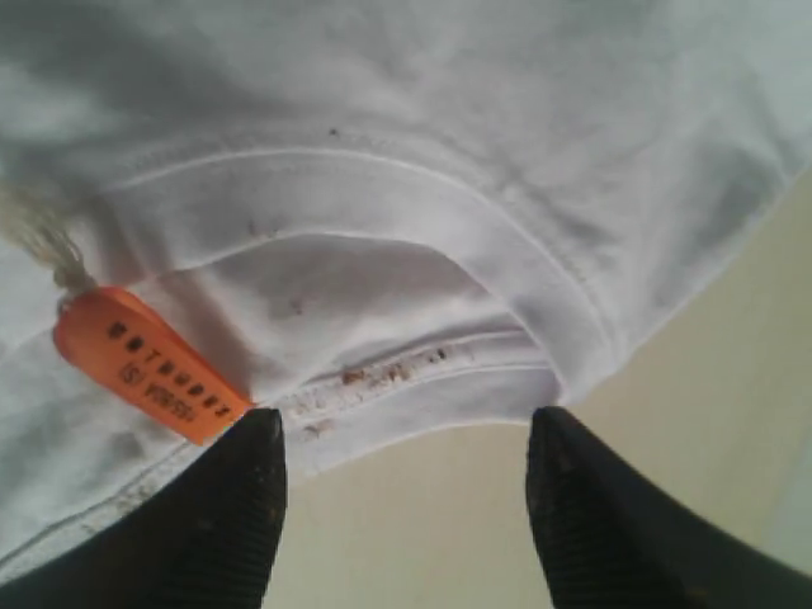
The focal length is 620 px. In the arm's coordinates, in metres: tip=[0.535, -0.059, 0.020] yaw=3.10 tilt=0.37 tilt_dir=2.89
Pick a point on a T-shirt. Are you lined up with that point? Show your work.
T-shirt: pixel (419, 216)
Where the gripper would land: (362, 368)
Offset right in the picture: about 0.015 m
Offset up in the picture: about 0.036 m
Picture right, in the arm's axes = (cos(yaw), sin(yaw)) = (cos(3.10), sin(3.10)) = (-0.999, 0.042)
Picture up, in the arm's axes = (-sin(yaw), cos(yaw)) = (-0.042, -0.999)
Move = offset right * picture right + offset up * picture up = 0.015 * (-0.999, 0.042) + 0.036 * (-0.042, -0.999) = (-0.016, -0.035) m
Goal = tip + move = (0.535, -0.059) + (-0.016, -0.035) = (0.519, -0.094) m
Distance to move = sqrt((-0.016)^2 + (-0.035)^2) = 0.038 m
Lined up (within 0.02 m)? 0.038 >= 0.02, so no
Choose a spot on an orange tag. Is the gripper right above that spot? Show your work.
Orange tag: pixel (108, 333)
Where the gripper would land: (362, 368)
Offset right in the picture: about -0.048 m
Offset up in the picture: about 0.028 m
Picture right, in the arm's axes = (cos(yaw), sin(yaw)) = (cos(3.10), sin(3.10)) = (-0.999, 0.042)
Picture up, in the arm's axes = (-sin(yaw), cos(yaw)) = (-0.042, -0.999)
Move = offset right * picture right + offset up * picture up = -0.048 * (-0.999, 0.042) + 0.028 * (-0.042, -0.999) = (0.047, -0.030) m
Goal = tip + move = (0.535, -0.059) + (0.047, -0.030) = (0.582, -0.089) m
Distance to move = sqrt(0.047^2 + (-0.030)^2) = 0.056 m
Lined up (within 0.02 m)? 0.056 >= 0.02, so no
